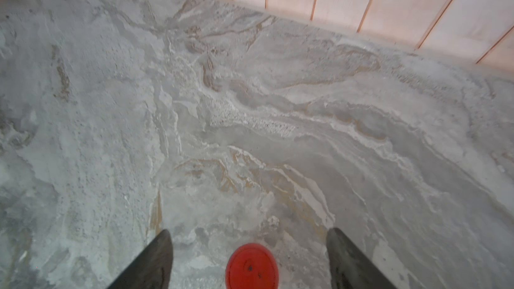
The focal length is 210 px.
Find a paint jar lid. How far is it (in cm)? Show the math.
Location: (252, 269)
Edge pixels: (225, 277), (278, 277)
Apparent size = 278 - 225 = 53 px
Real size ≈ 3.3 cm
Distance = focal length × real size / apparent size = 210 × 3.3 / 53 = 13.1 cm
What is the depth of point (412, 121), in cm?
20.3
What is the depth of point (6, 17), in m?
0.365
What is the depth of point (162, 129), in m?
0.225
